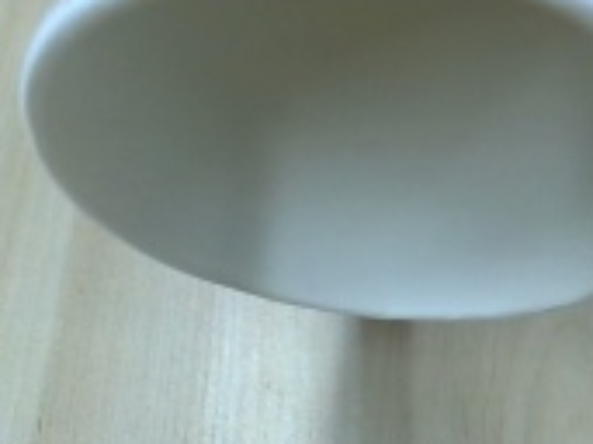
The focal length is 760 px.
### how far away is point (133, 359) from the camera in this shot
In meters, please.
0.186

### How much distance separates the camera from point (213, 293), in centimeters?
18.9

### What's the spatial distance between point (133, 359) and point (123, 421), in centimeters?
1.6

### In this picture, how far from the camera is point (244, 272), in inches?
4.8

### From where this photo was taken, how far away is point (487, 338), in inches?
6.7

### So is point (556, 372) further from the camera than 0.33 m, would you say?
no

